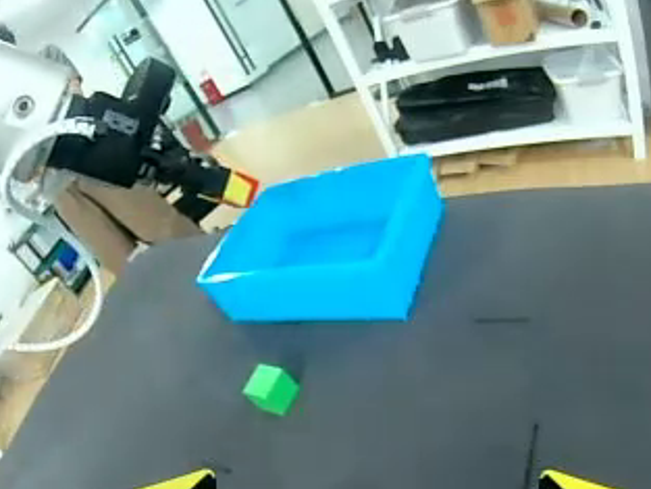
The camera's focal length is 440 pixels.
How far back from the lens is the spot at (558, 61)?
That's 158.9 cm.
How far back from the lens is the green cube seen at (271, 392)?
That's 35.0 cm.
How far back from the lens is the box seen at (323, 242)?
That's 53.2 cm.
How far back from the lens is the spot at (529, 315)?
That's 31.5 cm.
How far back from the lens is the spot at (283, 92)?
That's 386.4 cm.
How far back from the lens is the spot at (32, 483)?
That's 47.7 cm.
